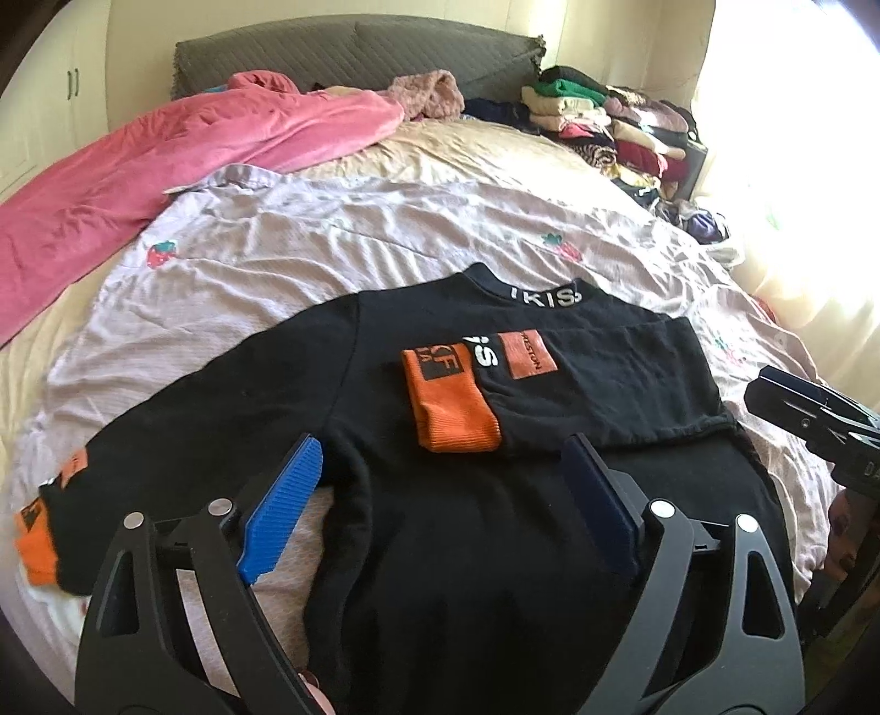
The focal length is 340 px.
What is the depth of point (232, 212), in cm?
43.8
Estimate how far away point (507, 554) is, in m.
0.165
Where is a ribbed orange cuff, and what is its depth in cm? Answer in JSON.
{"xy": [454, 416], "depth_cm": 22.2}
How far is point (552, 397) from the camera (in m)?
0.255
